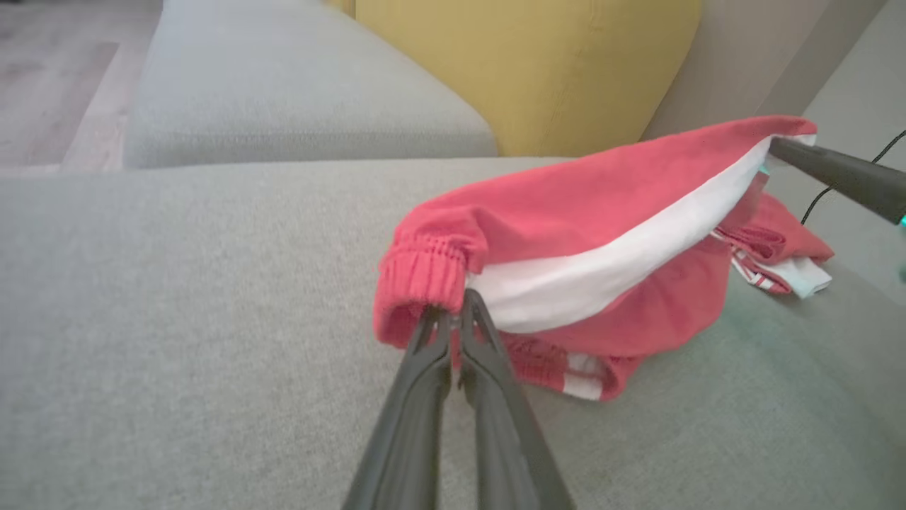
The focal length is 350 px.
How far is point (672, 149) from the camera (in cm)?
19.3
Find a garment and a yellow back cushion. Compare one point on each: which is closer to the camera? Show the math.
Garment: at (574, 238), depth ≈ 14.5 cm
Yellow back cushion: at (561, 66), depth ≈ 55.7 cm
Compare the depths: 14.5 < 55.7
Closer to the camera: garment
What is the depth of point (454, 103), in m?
0.630
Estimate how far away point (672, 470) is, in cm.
17.2
